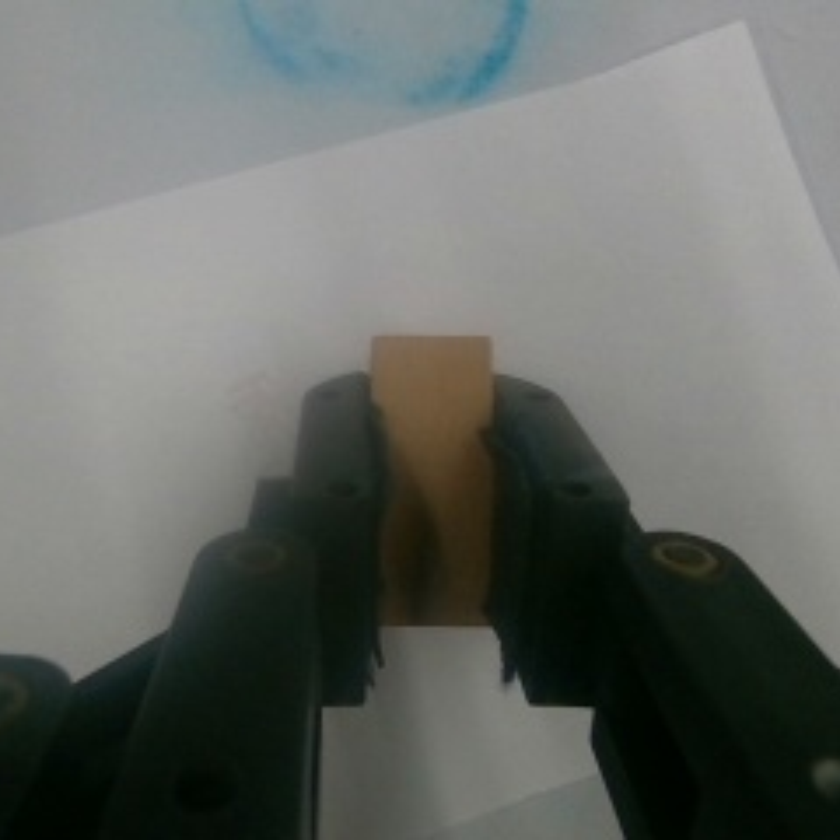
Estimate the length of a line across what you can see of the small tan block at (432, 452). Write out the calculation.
True size ≈ 3.6 cm
Opposite edges: (432, 337), (432, 624)
Size in the image = 624 − 337 = 287 px
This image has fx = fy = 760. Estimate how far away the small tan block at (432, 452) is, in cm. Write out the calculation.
Depth = focal length × true size / size in the image = 760 × 3.6 / 287 = 9.5 cm
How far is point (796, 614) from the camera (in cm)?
11.3
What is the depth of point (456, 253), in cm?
11.9
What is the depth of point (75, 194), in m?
0.117
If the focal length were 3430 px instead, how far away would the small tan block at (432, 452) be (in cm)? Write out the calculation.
Depth = focal length × true size / size in the image = 3430 × 3.6 / 287 = 43.0 cm
